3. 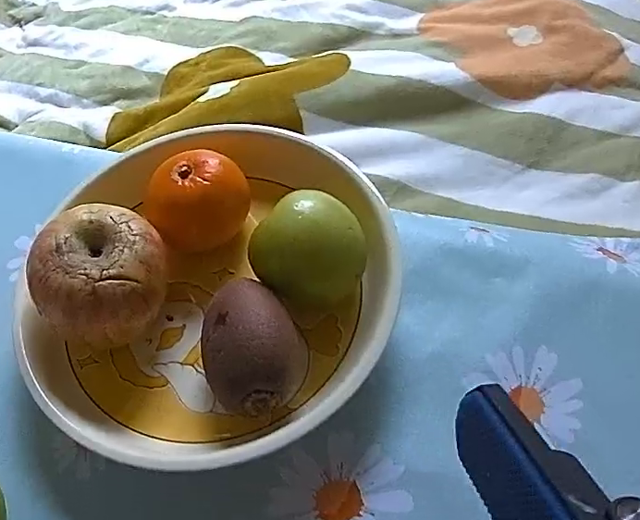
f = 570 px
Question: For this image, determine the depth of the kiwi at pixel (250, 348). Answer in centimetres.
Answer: 23.6

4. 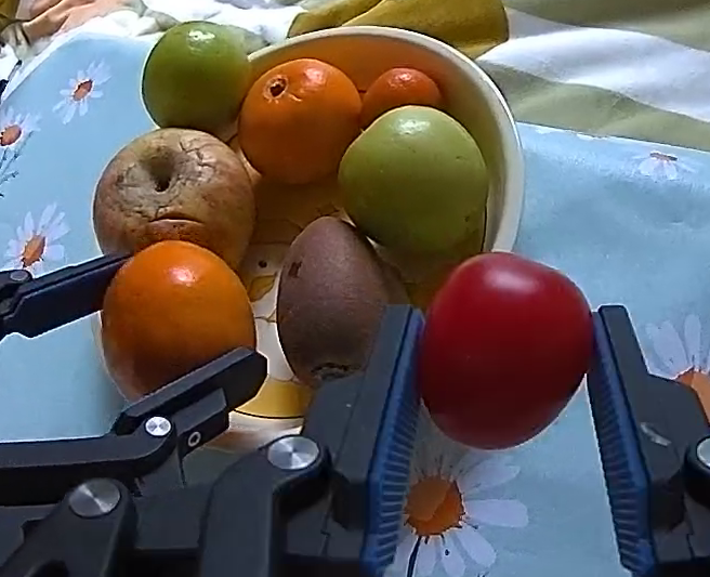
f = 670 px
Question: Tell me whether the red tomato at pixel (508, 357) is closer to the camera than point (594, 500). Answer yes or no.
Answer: yes

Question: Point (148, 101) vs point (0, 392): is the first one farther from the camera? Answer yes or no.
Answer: no

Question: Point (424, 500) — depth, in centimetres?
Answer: 23.1

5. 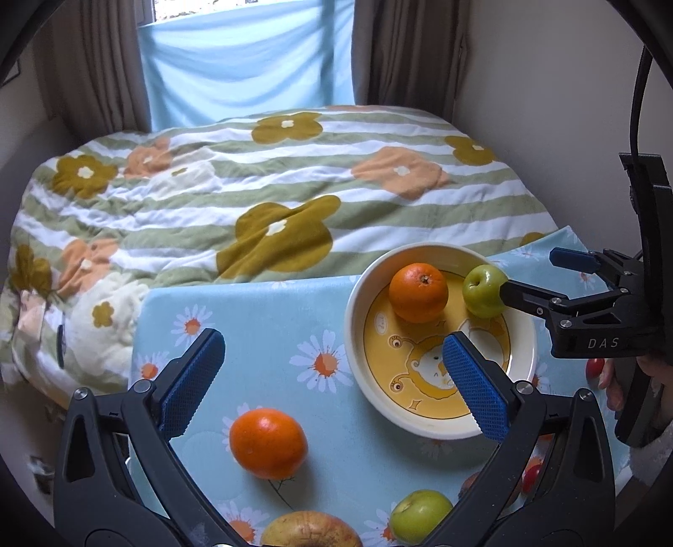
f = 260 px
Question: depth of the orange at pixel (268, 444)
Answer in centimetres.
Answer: 13.8

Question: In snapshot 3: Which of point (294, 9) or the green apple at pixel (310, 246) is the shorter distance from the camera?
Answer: green apple at pixel (310, 246)

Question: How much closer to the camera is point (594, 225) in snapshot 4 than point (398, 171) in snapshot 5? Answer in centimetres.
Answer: 47.1

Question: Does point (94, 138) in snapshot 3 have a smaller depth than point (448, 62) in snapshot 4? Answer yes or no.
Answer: no

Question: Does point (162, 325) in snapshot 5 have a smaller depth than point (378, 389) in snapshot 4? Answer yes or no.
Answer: no

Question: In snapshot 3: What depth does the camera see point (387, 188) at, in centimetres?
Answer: 57.3

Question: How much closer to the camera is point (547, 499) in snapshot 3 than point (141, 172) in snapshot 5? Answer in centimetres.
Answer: 66.7

